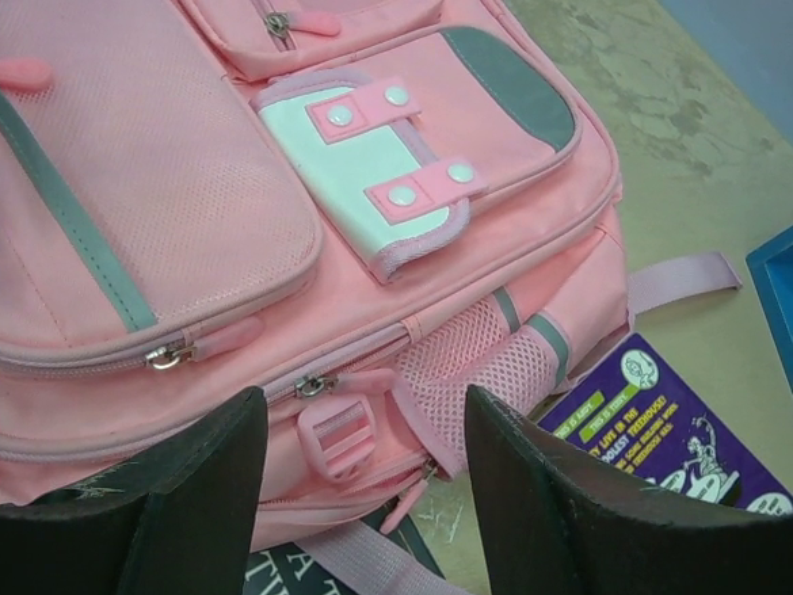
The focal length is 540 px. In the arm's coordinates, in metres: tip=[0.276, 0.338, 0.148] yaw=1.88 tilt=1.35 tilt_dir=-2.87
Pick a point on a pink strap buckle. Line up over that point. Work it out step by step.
Pink strap buckle: at (336, 427)
Spot straight below the gripper: (334, 460)
Error right in the picture ≈ 0.000 m
Error up in the picture ≈ 0.013 m
Picture right, in the arm's axes = (cos(yaw), sin(yaw)) = (cos(1.88), sin(1.88)) = (-0.304, 0.953)
Picture up, in the arm's axes = (-sin(yaw), cos(yaw)) = (-0.953, -0.304)
Move = error right · picture right + error up · picture up = 0.000 · (-0.304, 0.953) + 0.013 · (-0.953, -0.304) = (-0.012, -0.004) m
New position = tip + move = (0.276, 0.338) + (-0.012, -0.004) = (0.264, 0.334) m
Length of the move = √((-0.012)² + (-0.004)²) = 0.013 m
Lined up before moving (within 0.02 m)? 0.013 < 0.02, so yes
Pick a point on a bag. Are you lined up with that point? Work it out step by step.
Bag: at (346, 209)
Spot straight below the gripper: (334, 460)
Error right in the picture ≈ -0.002 m
Error up in the picture ≈ 0.101 m
Picture right, in the arm's axes = (cos(yaw), sin(yaw)) = (cos(1.88), sin(1.88)) = (-0.304, 0.953)
Picture up, in the arm's axes = (-sin(yaw), cos(yaw)) = (-0.953, -0.304)
Move = error right · picture right + error up · picture up = -0.002 · (-0.304, 0.953) + 0.101 · (-0.953, -0.304) = (-0.096, -0.033) m
New position = tip + move = (0.276, 0.338) + (-0.096, -0.033) = (0.180, 0.305) m
Length of the move = √((-0.096)² + (-0.033)²) = 0.102 m
Lined up (within 0.02 m)? 0.102 ≥ 0.02, so no
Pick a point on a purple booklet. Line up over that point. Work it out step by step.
Purple booklet: at (635, 414)
Spot straight below the gripper: (334, 460)
Error right in the picture ≈ 0.166 m
Error up in the picture ≈ 0.041 m
Picture right, in the arm's axes = (cos(yaw), sin(yaw)) = (cos(1.88), sin(1.88)) = (-0.304, 0.953)
Picture up, in the arm's axes = (-sin(yaw), cos(yaw)) = (-0.953, -0.304)
Move = error right · picture right + error up · picture up = 0.166 · (-0.304, 0.953) + 0.041 · (-0.953, -0.304) = (-0.090, 0.146) m
New position = tip + move = (0.276, 0.338) + (-0.090, 0.146) = (0.186, 0.484) m
Length of the move = √((-0.090)² + 0.146²) = 0.172 m
Lined up before moving (within 0.02 m)? 0.172 ≥ 0.02, so no
